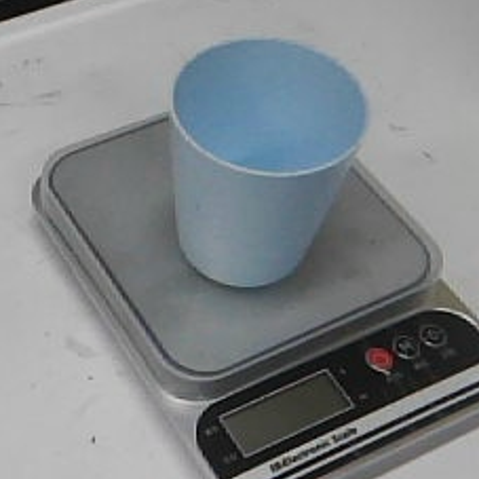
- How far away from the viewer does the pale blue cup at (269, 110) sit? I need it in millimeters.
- 433 mm.
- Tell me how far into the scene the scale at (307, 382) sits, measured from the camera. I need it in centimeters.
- 43.4 cm.
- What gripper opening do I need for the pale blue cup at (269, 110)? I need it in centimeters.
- 6.7 cm.
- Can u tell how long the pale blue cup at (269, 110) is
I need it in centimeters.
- 9.8 cm.
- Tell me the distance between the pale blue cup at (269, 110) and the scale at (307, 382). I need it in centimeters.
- 11.5 cm.
